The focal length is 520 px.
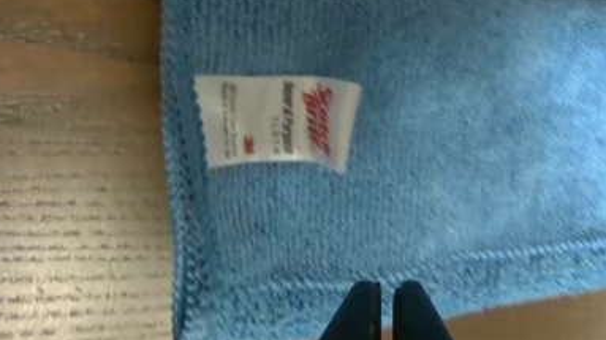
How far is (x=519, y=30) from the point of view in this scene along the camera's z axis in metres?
0.123

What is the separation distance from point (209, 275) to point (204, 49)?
0.052 m

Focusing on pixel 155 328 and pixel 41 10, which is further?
pixel 155 328

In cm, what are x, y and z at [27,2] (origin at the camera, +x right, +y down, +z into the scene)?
(-6.1, -3.8, 12.2)

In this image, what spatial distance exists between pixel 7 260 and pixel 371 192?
0.088 m

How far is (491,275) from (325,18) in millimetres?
88

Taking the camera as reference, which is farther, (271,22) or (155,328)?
(155,328)

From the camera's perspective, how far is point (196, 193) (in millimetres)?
124

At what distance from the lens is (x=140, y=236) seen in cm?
13.9

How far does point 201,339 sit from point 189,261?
20 millimetres

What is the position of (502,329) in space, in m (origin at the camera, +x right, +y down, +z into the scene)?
(0.067, 0.054, 0.169)

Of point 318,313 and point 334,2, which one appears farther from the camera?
point 318,313

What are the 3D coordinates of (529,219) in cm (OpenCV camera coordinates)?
(6.5, 1.4, 14.2)

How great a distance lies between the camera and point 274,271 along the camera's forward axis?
0.130 meters

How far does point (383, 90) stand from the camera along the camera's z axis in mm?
123

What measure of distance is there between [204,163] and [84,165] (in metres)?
0.031

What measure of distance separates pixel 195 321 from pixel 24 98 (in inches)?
2.55

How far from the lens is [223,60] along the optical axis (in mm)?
116

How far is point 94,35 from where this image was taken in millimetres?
126

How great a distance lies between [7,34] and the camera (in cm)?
12.3

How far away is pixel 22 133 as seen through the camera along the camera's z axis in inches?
5.07
